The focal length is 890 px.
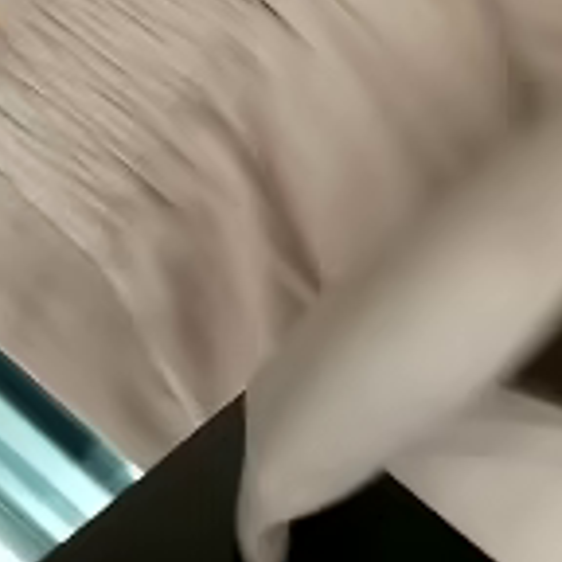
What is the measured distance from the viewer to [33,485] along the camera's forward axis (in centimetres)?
36.4

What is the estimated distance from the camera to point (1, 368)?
0.36 meters

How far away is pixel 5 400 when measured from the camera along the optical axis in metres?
0.36

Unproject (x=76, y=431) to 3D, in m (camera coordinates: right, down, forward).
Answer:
(-0.083, 0.061, 0.357)

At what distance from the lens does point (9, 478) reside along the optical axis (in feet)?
1.20

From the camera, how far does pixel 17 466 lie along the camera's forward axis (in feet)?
1.20

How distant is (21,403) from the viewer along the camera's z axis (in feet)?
1.19

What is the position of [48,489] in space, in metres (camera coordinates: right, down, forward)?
(-0.095, 0.086, 0.362)

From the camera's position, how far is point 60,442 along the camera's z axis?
361 mm

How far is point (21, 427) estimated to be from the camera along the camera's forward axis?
36.5cm

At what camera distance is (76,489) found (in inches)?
14.22
